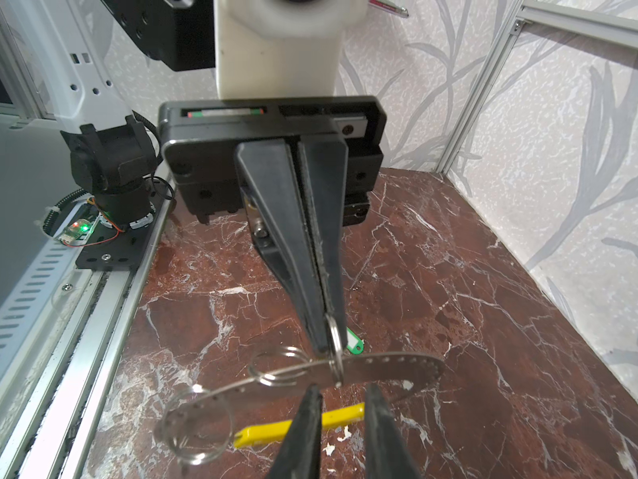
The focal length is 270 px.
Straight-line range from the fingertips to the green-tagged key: twenty-nine centimetres.
